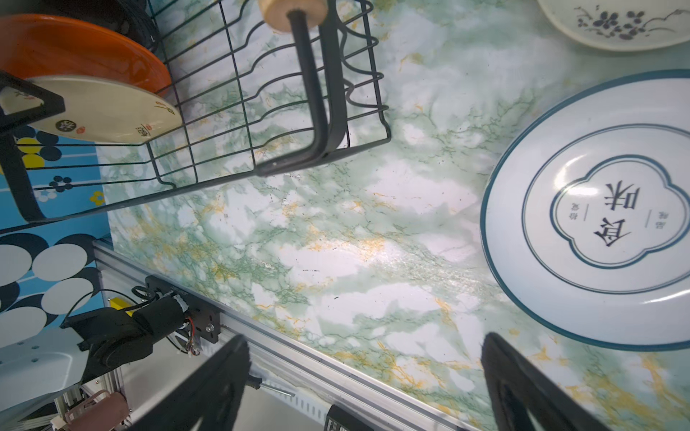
Shift needed to aim at the pale plate located at x=585, y=207, excluding any forward motion, in meters? Round it. Answer in a sentence. -> Correction is 0.17 m to the right and 0.01 m up.
Can you tell me the distance from the gripper's fingers to the rack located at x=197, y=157, in meters? Round it. Tell me briefly. -> Close to 0.40 m.
how far r the fingers from the cream plate located at x=609, y=24
(in meters) Round it. Tell me briefly. -> approx 0.26 m
Please estimate how far the pale plate located at x=585, y=207 lies ahead of the gripper tips along its pointing axis. (in meters) Round it. Tell me briefly. -> 0.10 m more.
